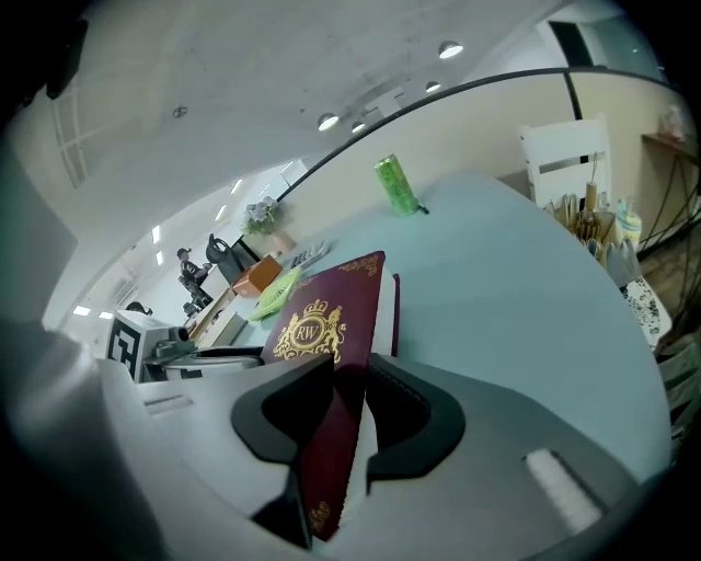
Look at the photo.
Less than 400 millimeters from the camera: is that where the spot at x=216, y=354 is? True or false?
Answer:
true
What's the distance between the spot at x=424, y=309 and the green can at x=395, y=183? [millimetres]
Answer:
296
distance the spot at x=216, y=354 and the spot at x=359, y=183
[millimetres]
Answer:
668
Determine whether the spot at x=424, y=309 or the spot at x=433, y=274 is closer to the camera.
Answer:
spot at x=424, y=309
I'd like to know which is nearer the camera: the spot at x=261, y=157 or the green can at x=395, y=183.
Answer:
green can at x=395, y=183
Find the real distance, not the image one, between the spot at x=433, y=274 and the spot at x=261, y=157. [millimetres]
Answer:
4293
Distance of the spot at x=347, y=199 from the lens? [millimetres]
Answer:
658
